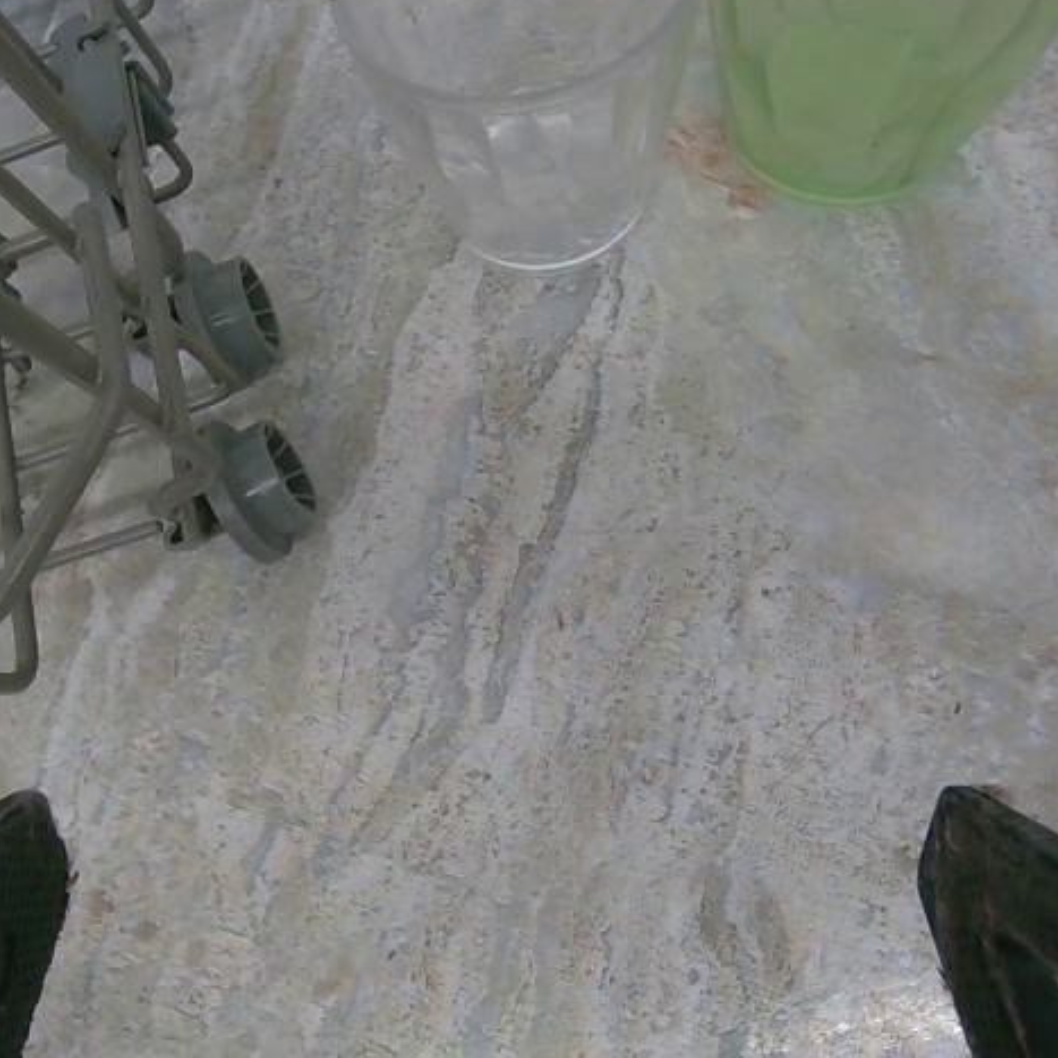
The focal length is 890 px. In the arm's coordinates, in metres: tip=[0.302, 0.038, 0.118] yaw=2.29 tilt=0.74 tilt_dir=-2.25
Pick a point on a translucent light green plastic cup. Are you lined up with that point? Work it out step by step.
Translucent light green plastic cup: at (859, 73)
Going straight down, the gripper lands at: (567, 801)
Offset right in the picture ~ 0.065 m
Offset up in the picture ~ 0.138 m
Picture right, in the arm's axes = (cos(yaw), sin(yaw)) = (cos(2.29), sin(2.29)) = (-0.659, 0.752)
Picture up, in the arm's axes = (-sin(yaw), cos(yaw)) = (-0.752, -0.659)
Move = offset right * picture right + offset up * picture up = 0.065 * (-0.659, 0.752) + 0.138 * (-0.752, -0.659) = (-0.147, -0.042) m
New position = tip + move = (0.302, 0.038) + (-0.147, -0.042) = (0.155, -0.004) m
Length of the move = sqrt((-0.147)**2 + (-0.042)**2) = 0.153 m
Lined up (within 0.02 m)? 0.153 >= 0.02, so no
